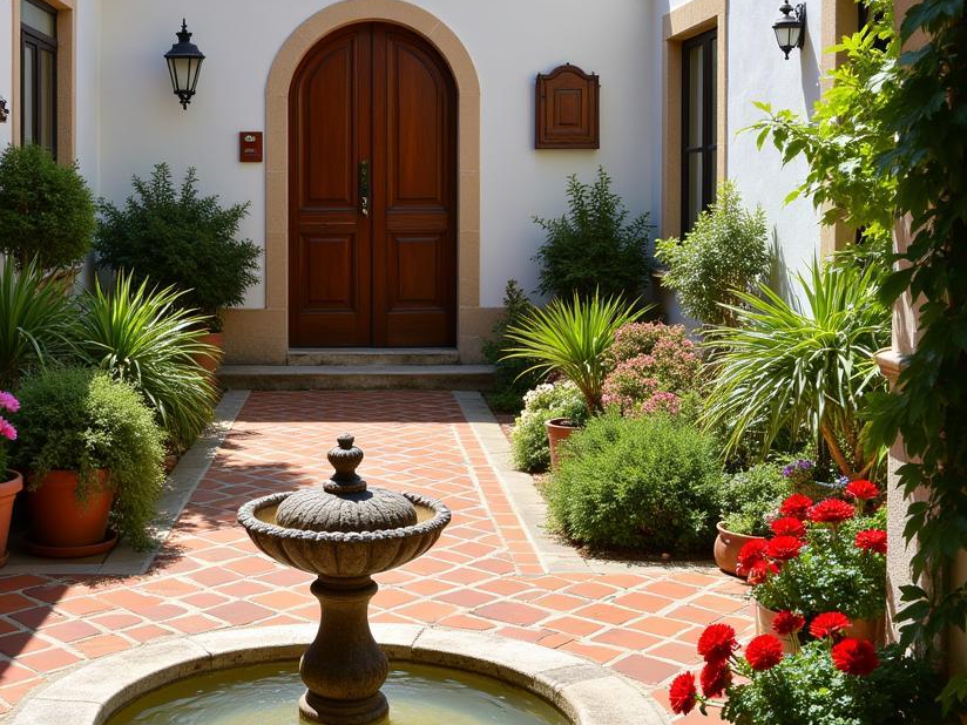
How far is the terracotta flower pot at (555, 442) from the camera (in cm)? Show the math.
Edges: (575, 425), (550, 467)
True size ≈ 29.0 cm
Size in pixels = √((575 − 550)² + (467 − 425)²) = 49 px
Focal length ≈ 1250 px
Depth = focal length × true size ÷ size in pixels = 1250 × 29.0 ÷ 49 = 739.8 cm
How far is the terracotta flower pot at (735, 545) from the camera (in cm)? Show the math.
Edges: (739, 532), (723, 573)
True size ≈ 19.5 cm
Size in pixels = √((739 − 723)² + (573 − 532)²) = 44 px
Depth = focal length × true size ÷ size in pixels = 1250 × 19.5 ÷ 44 = 554.0 cm
